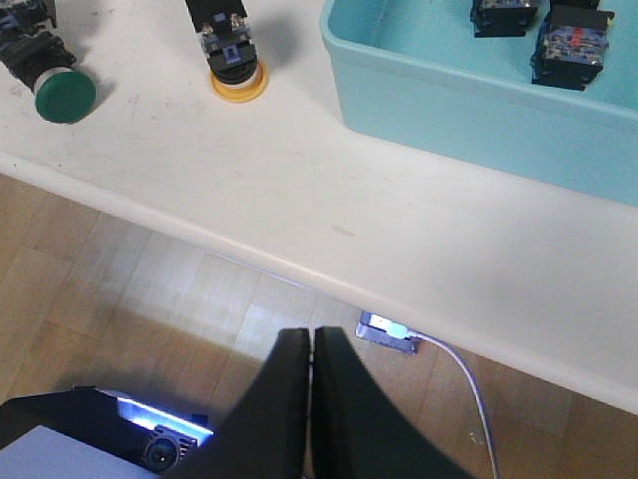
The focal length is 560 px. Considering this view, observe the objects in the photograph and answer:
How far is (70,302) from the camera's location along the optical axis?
3.785 ft

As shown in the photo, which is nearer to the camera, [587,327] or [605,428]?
[587,327]

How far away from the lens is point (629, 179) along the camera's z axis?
0.30m

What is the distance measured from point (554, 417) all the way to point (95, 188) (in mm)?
894

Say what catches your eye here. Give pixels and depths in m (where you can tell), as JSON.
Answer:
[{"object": "yellow button", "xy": [239, 83], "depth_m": 0.357}, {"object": "box", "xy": [484, 92], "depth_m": 0.263}, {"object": "cable", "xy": [473, 382]}]

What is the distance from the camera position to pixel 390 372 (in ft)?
3.38

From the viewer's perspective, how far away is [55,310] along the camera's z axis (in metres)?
1.15

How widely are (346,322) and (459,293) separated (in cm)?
75.9

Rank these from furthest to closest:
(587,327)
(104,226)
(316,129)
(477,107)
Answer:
(104,226) > (316,129) > (587,327) > (477,107)

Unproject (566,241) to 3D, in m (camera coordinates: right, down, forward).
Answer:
(0.145, 0.001, 0.331)

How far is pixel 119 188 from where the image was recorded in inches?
14.14

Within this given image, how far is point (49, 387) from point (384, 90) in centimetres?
106.4

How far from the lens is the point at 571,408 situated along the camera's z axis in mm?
978

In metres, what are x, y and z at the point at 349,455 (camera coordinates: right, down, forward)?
(0.004, 0.027, 0.070)

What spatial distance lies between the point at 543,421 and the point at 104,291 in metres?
0.87

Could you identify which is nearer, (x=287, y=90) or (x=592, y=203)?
(x=592, y=203)

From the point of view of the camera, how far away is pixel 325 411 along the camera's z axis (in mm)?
87

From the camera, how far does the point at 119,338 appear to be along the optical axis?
1125 mm
